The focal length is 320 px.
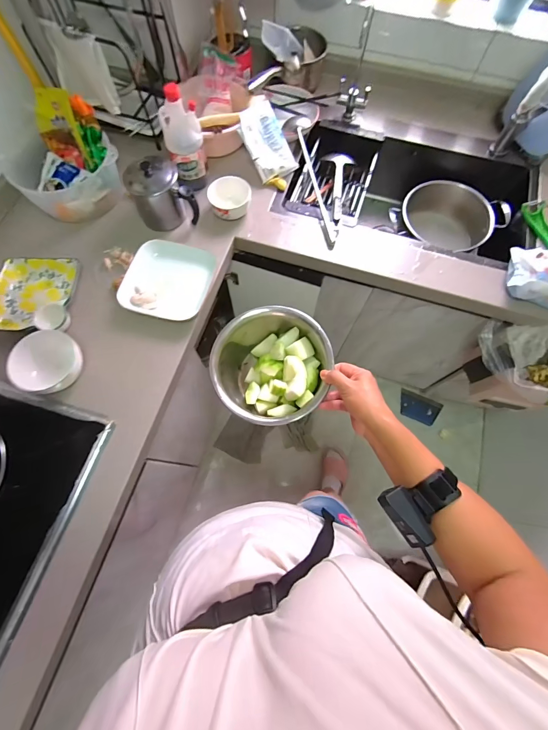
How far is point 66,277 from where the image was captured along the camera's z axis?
2.455 ft

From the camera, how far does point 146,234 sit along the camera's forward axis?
829 mm

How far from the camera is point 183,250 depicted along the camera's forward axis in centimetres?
75.8

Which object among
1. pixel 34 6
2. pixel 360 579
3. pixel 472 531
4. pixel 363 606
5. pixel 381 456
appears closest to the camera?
pixel 363 606

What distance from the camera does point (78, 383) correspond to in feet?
2.220

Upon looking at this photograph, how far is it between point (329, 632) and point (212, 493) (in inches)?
42.15

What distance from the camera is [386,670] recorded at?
0.211 meters

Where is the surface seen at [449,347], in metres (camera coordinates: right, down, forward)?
(0.608, -0.061, 1.115)

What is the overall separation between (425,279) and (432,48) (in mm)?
737

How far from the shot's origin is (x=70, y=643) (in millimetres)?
591

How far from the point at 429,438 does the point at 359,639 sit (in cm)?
131.7

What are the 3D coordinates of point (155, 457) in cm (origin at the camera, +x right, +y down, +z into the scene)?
(-29.0, 22.7, 78.9)

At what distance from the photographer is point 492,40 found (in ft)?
2.783

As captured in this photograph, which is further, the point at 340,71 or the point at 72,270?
the point at 340,71

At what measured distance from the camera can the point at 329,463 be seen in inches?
53.14

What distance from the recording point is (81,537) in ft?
1.910

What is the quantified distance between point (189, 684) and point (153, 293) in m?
0.668

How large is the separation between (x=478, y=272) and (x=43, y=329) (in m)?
0.986

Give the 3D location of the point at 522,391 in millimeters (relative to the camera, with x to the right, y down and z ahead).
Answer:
(589, 63, 765)

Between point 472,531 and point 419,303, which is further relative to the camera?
point 419,303

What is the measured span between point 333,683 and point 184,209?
887mm

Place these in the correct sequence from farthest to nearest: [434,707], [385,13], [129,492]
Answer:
[385,13], [129,492], [434,707]
